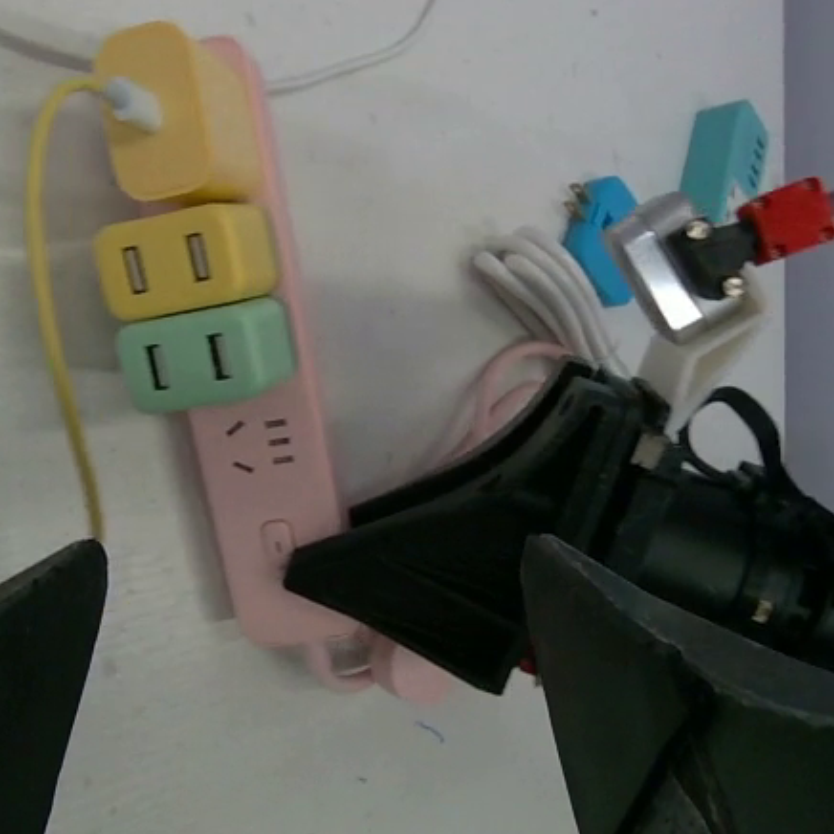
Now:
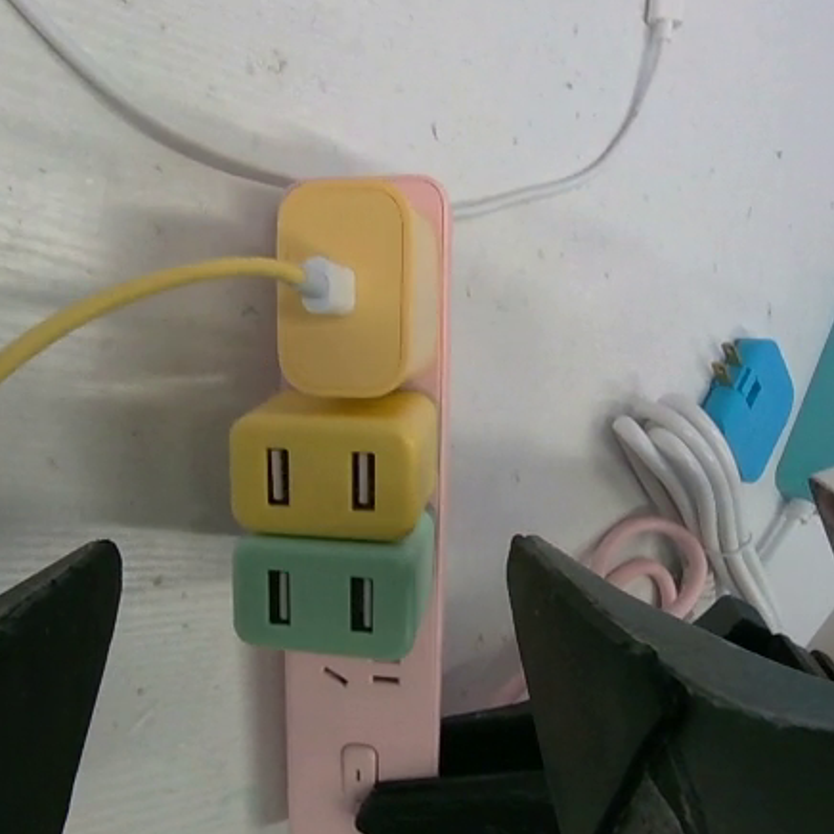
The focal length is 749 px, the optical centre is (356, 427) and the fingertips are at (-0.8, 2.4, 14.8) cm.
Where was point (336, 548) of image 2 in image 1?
[191, 317]
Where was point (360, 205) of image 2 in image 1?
[151, 41]
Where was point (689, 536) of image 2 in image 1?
[565, 351]
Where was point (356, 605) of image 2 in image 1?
[215, 359]
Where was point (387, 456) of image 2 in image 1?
[210, 232]
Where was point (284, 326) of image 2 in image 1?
[115, 152]
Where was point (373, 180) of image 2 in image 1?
[160, 21]
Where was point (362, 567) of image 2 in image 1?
[212, 325]
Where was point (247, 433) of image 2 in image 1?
[105, 240]
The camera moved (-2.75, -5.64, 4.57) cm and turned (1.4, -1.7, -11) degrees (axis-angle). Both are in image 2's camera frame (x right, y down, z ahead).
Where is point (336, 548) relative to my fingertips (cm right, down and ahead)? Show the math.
Same point in image 1: (191, 317)
Lens distortion: small
With the camera's turn undone = (191, 317) rotated by (-1.4, 1.7, 11) degrees = (237, 309)
Parallax in y = 309 - 548 = -239 px
Pixels from centre = 309 - 427 = -118 px
Depth = (focal length * move down - pixels from centre * move ahead) / parallax = (749 * (-5.64) - (-118) * 4.57) / (-239) = (-4224.36 - (-539.26)) / (-239) = -3685.1 / (-239) = 15.4 cm
Right of the camera = (x - centre x) * depth / focal length = (336 - 356) * 15.4 / 749 = -0.4 cm
Down from the camera = (y - centre y) * depth / focal length = (548 - 427) * 15.4 / 749 = 2.5 cm
Offset = (right, down, depth) - fingertips = (-0.4, 2.5, 15.4) - (-0.8, 2.4, 14.8) = (0.4, 0.1, 0.6) cm
Between the fingers? yes
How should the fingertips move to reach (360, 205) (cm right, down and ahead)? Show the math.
Same point in image 1: (151, 41)
Lens distortion: small
With the camera's turn undone = (151, 41) rotated by (-1.4, 1.7, 11) degrees = (251, 37)
Parallax in y = 37 - 205 = -168 px
Pixels from centre = 37 - 427 = -390 px
Depth = (focal length * move down - pixels from centre * move ahead) / parallax = (749 * (-5.64) - (-390) * 4.57) / (-168) = (-4224.36 - (-1782.3)) / (-168) = -2442.06 / (-168) = 14.5 cm
Right of the camera = (x - centre x) * depth / focal length = (360 - 356) * 14.5 / 749 = 0.1 cm
Down from the camera = (y - centre y) * depth / focal length = (205 - 427) * 14.5 / 749 = -4.3 cm
Offset = (right, down, depth) - fingertips = (0.1, -4.3, 14.5) - (-0.8, 2.4, 14.8) = (0.9, -6.7, -0.3) cm
Between the fingers? no
